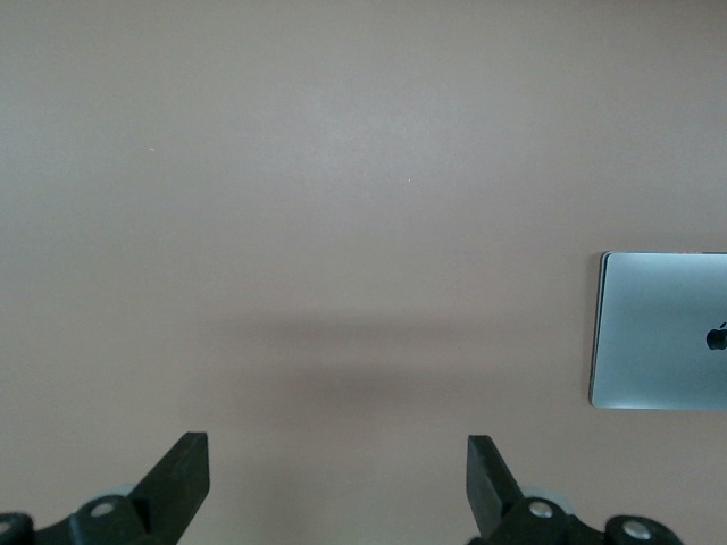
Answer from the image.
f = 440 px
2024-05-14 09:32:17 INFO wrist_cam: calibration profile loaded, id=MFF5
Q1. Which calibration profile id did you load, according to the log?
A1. MFF5

Q2. Could you work out the distance between the spot at (360, 38) and the laptop @ (659, 346), in cm? Digits only.
A2. 54.9

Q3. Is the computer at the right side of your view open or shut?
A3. Shut

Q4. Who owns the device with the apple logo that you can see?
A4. I can't tell who owns it from the photo.

Q5. what depth is the laptop @ (659, 346) at
Answer in cm. Digits only.
A5. 57.2

Q6. Tell me the distance between the camera and the spot at (158, 108). Answer in cm. Digits only.
A6. 55.0

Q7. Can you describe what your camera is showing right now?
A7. I see a plain beige surface with a silver-grey Apple laptop partly in view on the right, and my two black gripper fingers at the bottom edge.

Q8. farther from camera: the spot at (490, 468) or the spot at (409, 23)?
A8. spot at (409, 23)

